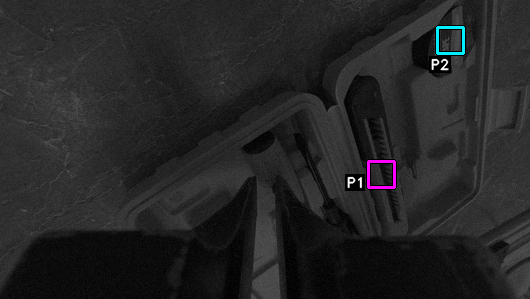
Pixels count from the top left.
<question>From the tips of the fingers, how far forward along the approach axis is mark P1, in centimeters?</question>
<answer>2.6 centimetres</answer>
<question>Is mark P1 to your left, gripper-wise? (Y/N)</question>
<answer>N</answer>
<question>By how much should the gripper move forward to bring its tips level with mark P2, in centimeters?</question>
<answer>7.9 centimetres</answer>
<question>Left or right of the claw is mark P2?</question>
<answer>right</answer>
